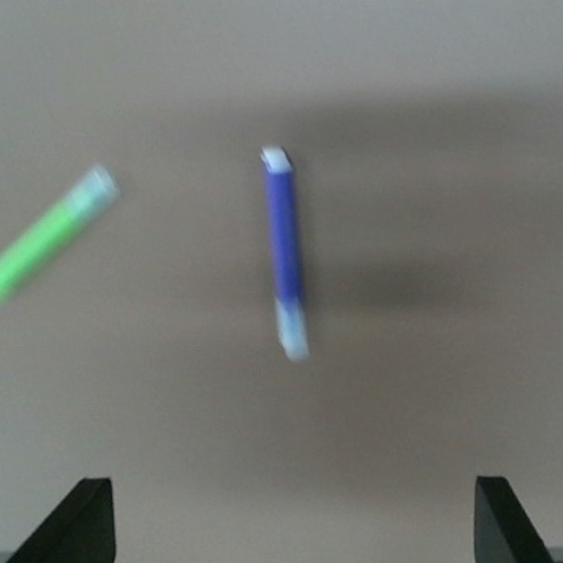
Q: How long is a straight line from the fingertips to the purple pen at 283,249?
[a] 4 in
[b] 6 in
[c] 13 in
[d] 9 in
A: [d] 9 in
Q: Euclidean distance, fingertips → the green pen at 46,236?
[a] 39 in
[b] 21 in
[c] 12 in
A: [c] 12 in
